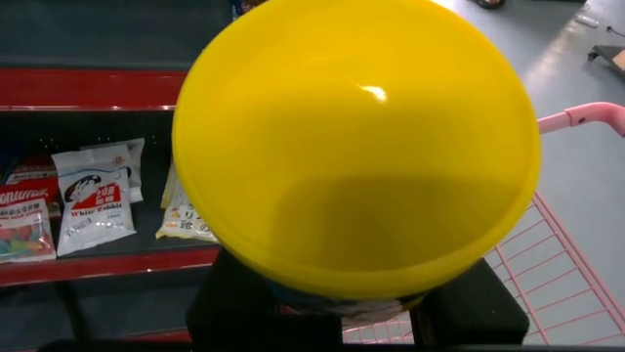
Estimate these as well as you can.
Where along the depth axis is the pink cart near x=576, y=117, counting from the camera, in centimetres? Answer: 46.5 cm
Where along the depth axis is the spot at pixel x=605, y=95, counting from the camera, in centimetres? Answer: 223.1 cm
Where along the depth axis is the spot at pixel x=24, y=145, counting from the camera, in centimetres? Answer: 69.9 cm
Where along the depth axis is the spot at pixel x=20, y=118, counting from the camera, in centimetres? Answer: 65.4 cm
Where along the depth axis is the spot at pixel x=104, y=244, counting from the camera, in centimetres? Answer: 60.3 cm
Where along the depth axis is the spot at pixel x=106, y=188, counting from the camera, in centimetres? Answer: 63.1 cm
